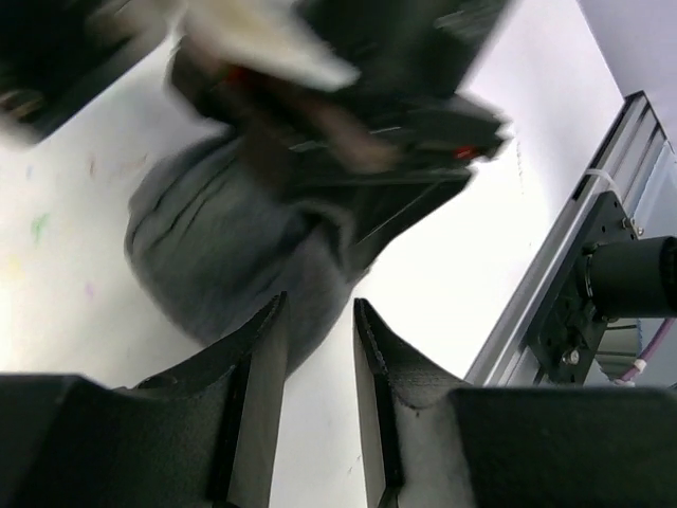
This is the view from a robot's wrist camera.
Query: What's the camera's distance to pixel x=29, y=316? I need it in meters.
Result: Its depth is about 0.152 meters.
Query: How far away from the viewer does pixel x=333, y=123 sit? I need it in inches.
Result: Looks like 3.6 inches.
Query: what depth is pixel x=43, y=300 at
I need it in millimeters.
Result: I'd say 155 millimeters.
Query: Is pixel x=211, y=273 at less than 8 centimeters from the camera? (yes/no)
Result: no
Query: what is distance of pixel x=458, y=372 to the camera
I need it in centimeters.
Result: I'd say 26.7 centimeters.
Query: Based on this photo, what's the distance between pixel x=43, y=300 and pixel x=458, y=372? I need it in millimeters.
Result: 228 millimeters
